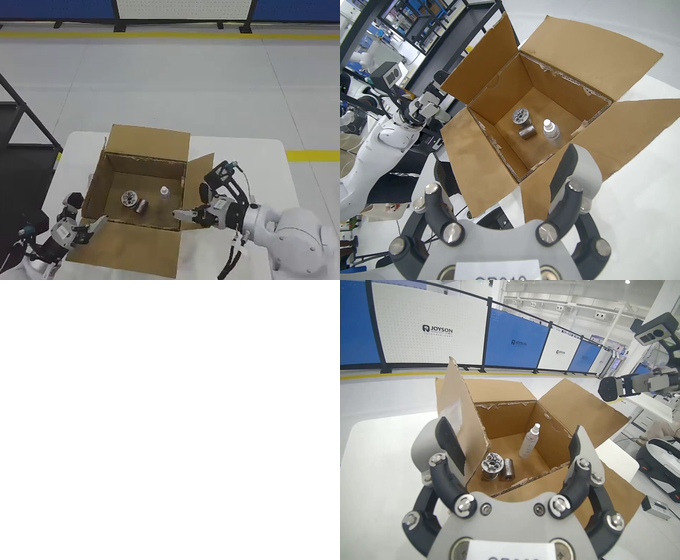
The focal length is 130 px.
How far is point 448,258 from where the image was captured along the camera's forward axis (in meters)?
0.05

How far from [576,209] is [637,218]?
0.35m

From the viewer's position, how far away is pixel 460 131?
0.38 meters

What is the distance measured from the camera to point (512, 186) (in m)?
0.26

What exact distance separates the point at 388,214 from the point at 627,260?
6.083 ft

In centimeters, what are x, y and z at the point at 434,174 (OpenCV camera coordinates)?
(-5.0, 2.2, 9.2)

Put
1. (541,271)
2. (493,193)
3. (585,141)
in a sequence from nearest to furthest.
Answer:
(541,271), (585,141), (493,193)

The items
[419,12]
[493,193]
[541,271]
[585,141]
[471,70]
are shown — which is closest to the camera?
[541,271]

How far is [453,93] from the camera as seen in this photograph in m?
0.36

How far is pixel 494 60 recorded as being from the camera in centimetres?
34.9

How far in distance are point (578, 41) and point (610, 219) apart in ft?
1.40

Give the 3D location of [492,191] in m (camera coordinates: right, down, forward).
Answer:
(-0.025, 0.103, 0.271)

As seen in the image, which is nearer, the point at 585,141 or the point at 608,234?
the point at 585,141

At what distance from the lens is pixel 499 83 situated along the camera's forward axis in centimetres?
41.5

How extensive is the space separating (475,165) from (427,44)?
11.651 ft

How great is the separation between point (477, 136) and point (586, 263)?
12.54 inches

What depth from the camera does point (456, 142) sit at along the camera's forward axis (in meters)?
0.37

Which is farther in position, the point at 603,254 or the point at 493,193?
the point at 493,193

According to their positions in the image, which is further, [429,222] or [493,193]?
[493,193]

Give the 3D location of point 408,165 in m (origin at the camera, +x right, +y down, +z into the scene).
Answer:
(-0.573, 0.131, 0.762)

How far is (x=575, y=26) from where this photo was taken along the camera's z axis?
278mm

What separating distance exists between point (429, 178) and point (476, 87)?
0.35 m

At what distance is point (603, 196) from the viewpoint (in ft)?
1.01
